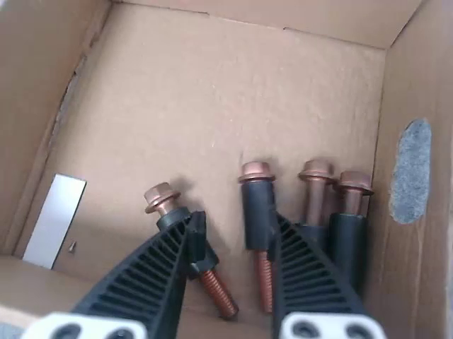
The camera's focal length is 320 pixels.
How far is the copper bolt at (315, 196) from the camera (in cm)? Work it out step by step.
Real size ≈ 3.4 cm
Endpoints: (315, 159), (315, 225)
Apparent size = 225 − 159 = 66 px
Distance from the camera = focal length × real size ÷ apparent size = 320 × 3.4 ÷ 66 = 16.5 cm
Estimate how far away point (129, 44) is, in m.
0.198
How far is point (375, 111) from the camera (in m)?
0.189
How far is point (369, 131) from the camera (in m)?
0.186
